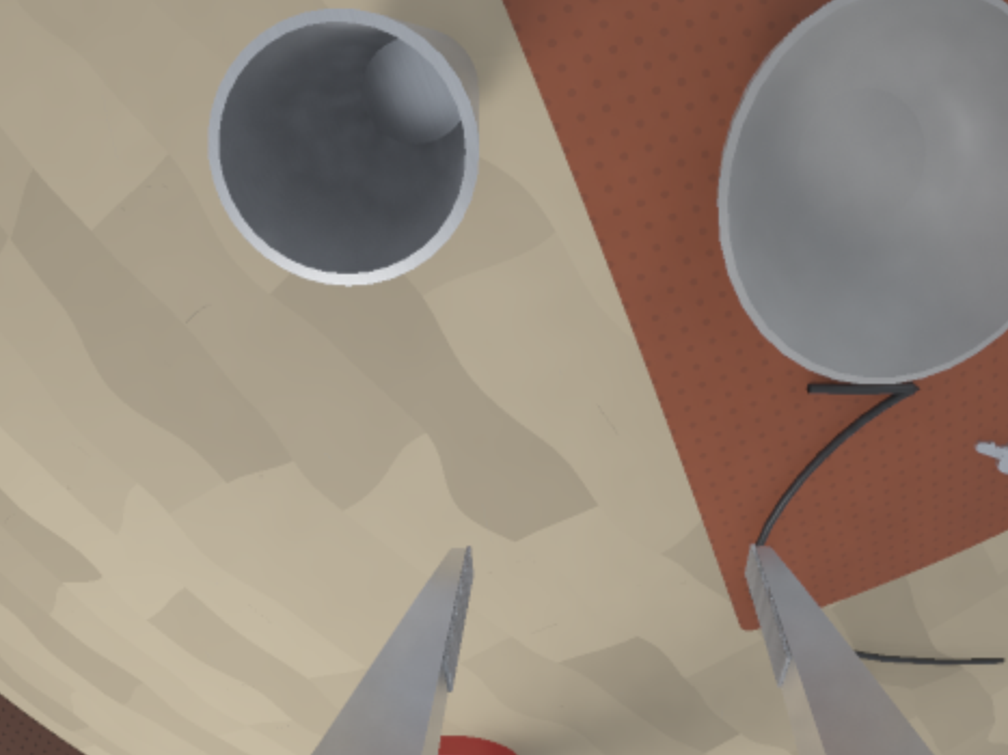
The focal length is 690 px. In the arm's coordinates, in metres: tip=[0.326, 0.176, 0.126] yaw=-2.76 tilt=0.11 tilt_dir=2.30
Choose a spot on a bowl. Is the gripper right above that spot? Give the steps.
Bowl: at (898, 180)
Spot straight below the gripper: (585, 324)
Offset right in the image ≈ 0.128 m
Offset up in the image ≈ 0.067 m
Image right, in the arm's axes = (cos(yaw), sin(yaw)) = (cos(-2.76), sin(-2.76)) = (-0.928, -0.372)
Image up, in the arm's axes = (-sin(yaw), cos(yaw)) = (0.372, -0.928)
Move = offset right × image right + offset up × image up = 0.128 × (-0.928, -0.372) + 0.067 × (0.372, -0.928) = (-0.094, -0.110) m
Target = tip + move = (0.326, 0.176) + (-0.094, -0.110) = (0.232, 0.066) m
Length of the move = √((-0.094)² + (-0.110)²) = 0.145 m
Lined up (within 0.02 m)? 0.145 ≥ 0.02, so no
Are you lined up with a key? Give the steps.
Key: at (1006, 454)
Spot straight below the gripper: (585, 324)
Offset right in the image ≈ 0.239 m
Offset up in the image ≈ -0.083 m
Image right, in the arm's axes = (cos(yaw), sin(yaw)) = (cos(-2.76), sin(-2.76)) = (-0.928, -0.372)
Image up, in the arm's axes = (-sin(yaw), cos(yaw)) = (0.372, -0.928)
Move = offset right × image right + offset up × image up = 0.239 × (-0.928, -0.372) + (-0.083) × (0.372, -0.928) = (-0.253, -0.012) m
Target = tip + move = (0.326, 0.176) + (-0.253, -0.012) = (0.073, 0.164) m
Length of the move = √((-0.253)² + (-0.012)²) = 0.253 m
Lined up (within 0.02 m)? 0.253 ≥ 0.02, so no
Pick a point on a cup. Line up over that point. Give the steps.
Cup: at (346, 143)
Spot straight below the gripper: (585, 324)
Offset right in the image ≈ -0.082 m
Offset up in the image ≈ 0.086 m
Image right, in the arm's axes = (cos(yaw), sin(yaw)) = (cos(-2.76), sin(-2.76)) = (-0.928, -0.372)
Image up, in the arm's axes = (-sin(yaw), cos(yaw)) = (0.372, -0.928)
Move = offset right × image right + offset up × image up = -0.082 × (-0.928, -0.372) + 0.086 × (0.372, -0.928) = (0.108, -0.049) m
Target = tip + move = (0.326, 0.176) + (0.108, -0.049) = (0.434, 0.127) m
Length of the move = √(0.108² + (-0.049)²) = 0.119 m
Already lined up (within 0.02 m)? 0.119 ≥ 0.02, so no
